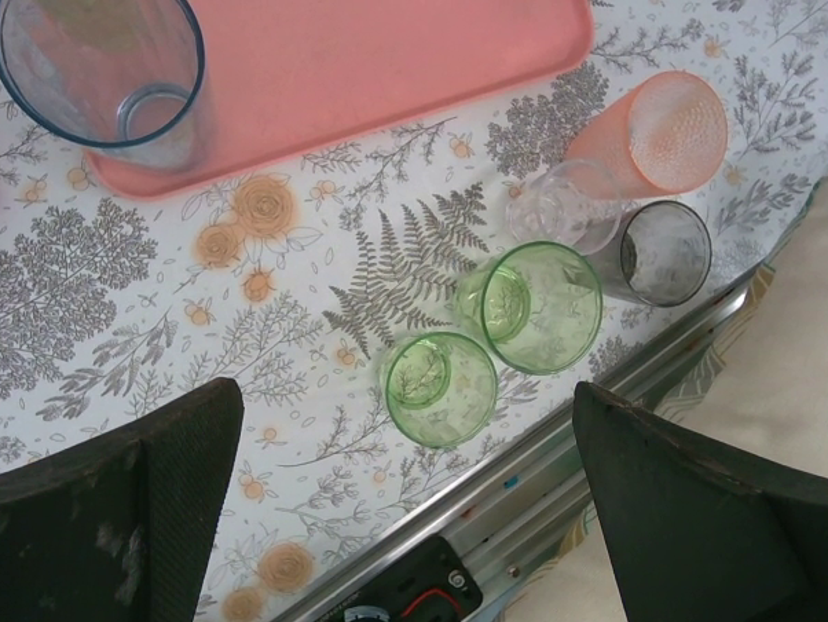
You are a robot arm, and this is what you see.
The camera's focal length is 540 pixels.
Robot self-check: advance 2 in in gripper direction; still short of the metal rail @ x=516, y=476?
yes
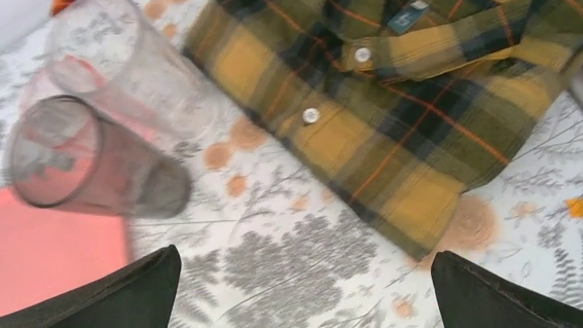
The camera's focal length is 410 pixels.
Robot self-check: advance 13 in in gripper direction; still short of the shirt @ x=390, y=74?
no
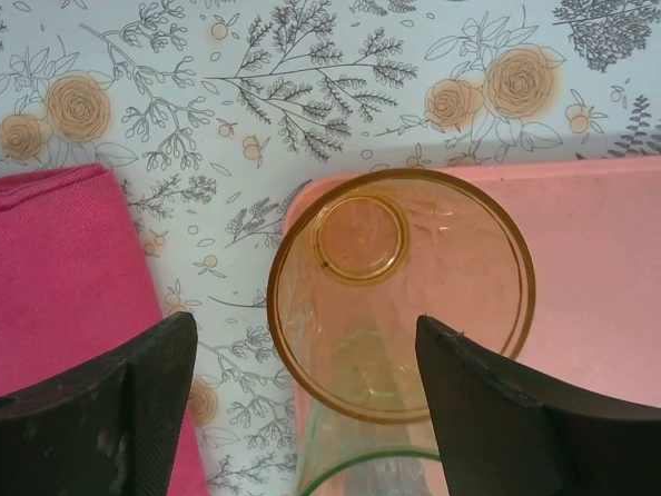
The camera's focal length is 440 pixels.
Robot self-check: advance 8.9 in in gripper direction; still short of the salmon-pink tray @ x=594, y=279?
no
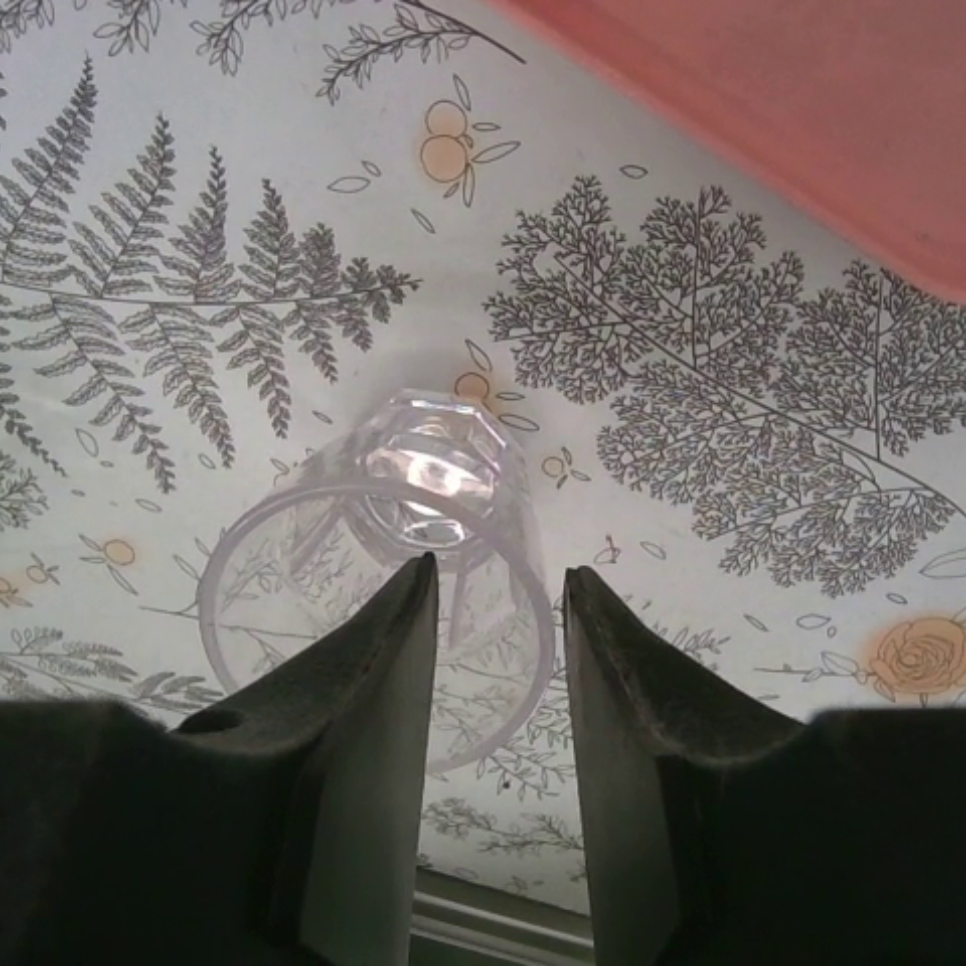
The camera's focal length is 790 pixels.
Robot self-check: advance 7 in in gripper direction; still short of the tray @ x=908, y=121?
no
